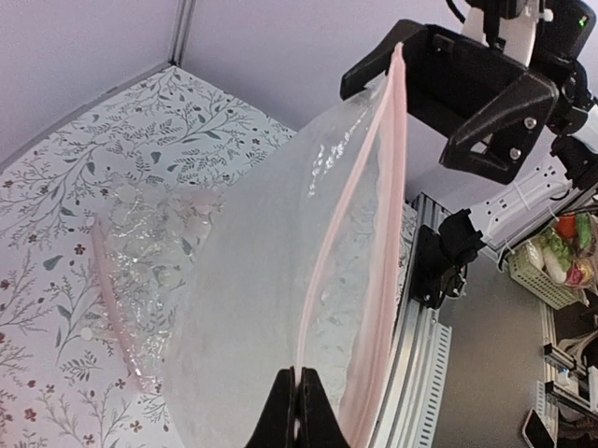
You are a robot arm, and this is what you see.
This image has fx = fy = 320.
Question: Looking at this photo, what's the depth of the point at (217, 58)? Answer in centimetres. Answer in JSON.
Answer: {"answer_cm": 71.4}

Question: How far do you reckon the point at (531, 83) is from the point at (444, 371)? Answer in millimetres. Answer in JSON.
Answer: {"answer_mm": 511}

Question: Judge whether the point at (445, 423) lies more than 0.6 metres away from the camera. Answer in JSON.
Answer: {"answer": false}

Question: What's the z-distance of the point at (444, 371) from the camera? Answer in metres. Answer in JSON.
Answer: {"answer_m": 0.481}

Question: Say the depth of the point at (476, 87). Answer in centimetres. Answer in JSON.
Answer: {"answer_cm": 16.2}

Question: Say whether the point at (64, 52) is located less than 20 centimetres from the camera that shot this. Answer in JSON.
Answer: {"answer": false}

